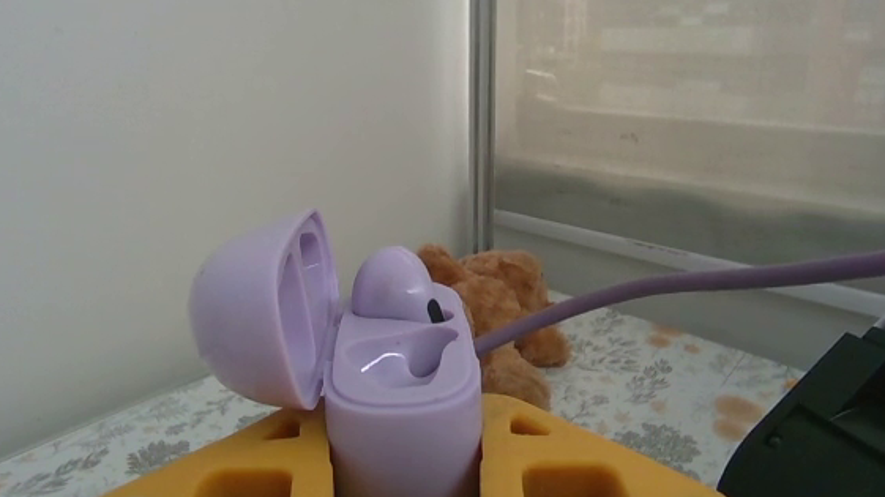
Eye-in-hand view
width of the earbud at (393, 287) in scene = 1.3 centimeters
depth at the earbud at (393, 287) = 10.2 centimeters
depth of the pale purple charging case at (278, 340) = 7.5 centimeters
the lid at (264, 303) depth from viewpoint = 7.6 centimeters
